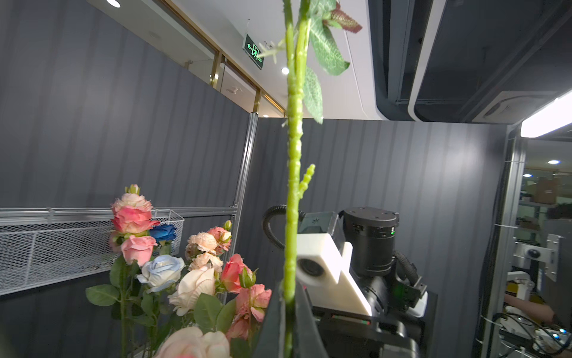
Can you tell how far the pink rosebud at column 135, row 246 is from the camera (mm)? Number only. 376
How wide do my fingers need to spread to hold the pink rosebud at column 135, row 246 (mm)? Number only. 54
